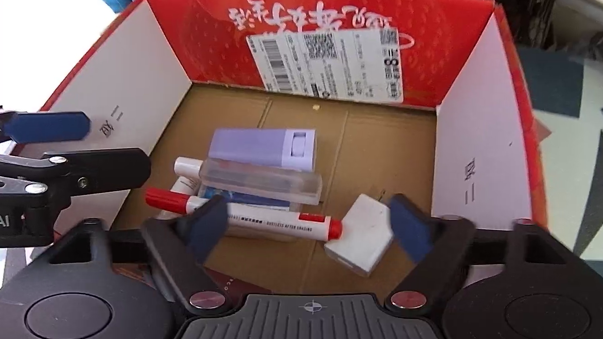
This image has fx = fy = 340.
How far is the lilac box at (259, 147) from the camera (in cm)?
27.8
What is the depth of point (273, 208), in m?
0.23
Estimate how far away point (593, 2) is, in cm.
58.1
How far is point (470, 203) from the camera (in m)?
0.17
